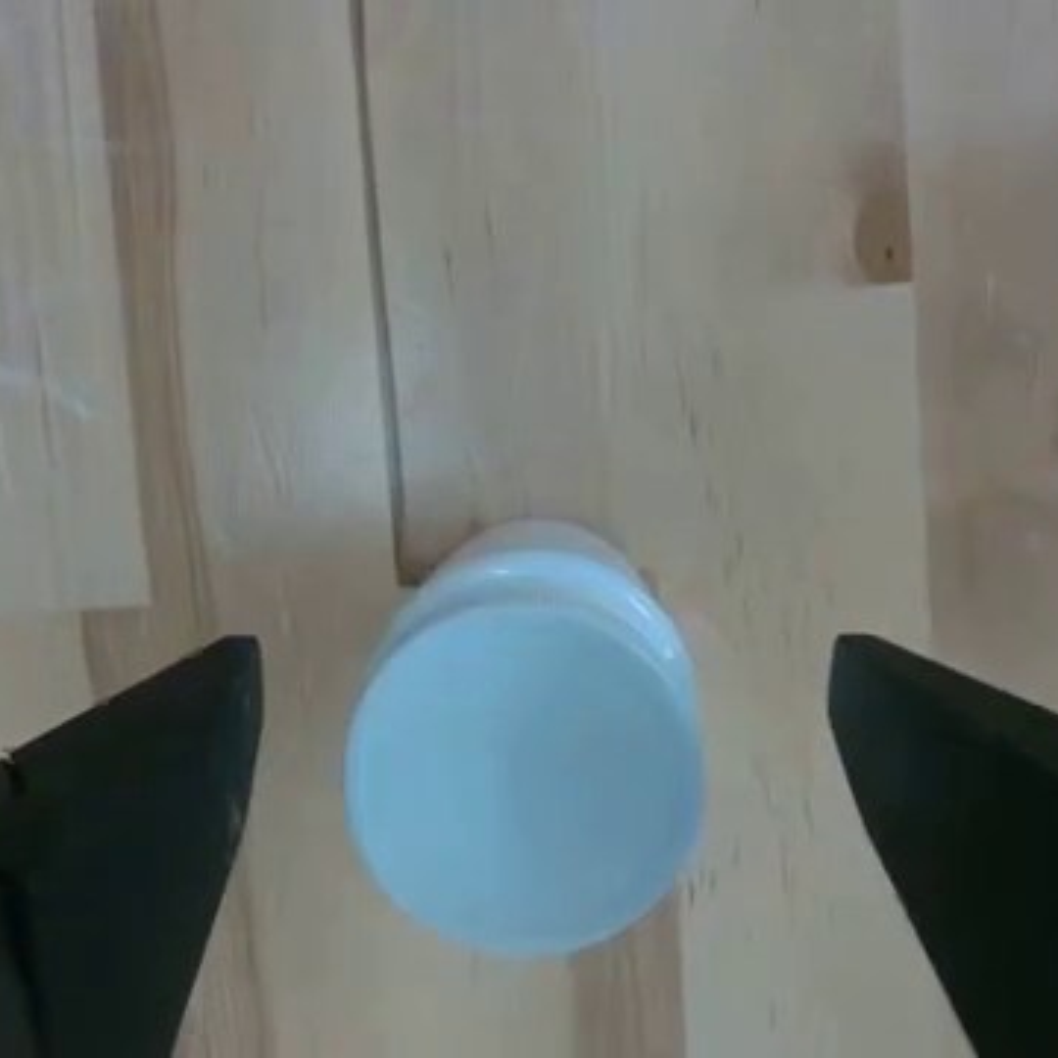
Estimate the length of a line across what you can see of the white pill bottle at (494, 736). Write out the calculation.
Actual size: about 3.5 cm
Edge pixels: (348, 736), (700, 736)
Size in the image = 700 - 348 = 352 px
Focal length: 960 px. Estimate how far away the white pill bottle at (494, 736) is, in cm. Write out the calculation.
Distance from the camera = focal length * actual size / size in the image = 960 * 3.5 / 352 = 9.5 cm
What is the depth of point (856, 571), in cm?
16.4
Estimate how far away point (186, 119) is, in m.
0.166
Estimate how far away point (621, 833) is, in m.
0.094
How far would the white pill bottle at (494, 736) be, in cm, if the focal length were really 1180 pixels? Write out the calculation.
Distance from the camera = focal length * actual size / size in the image = 1180 * 3.5 / 352 = 11.7 cm
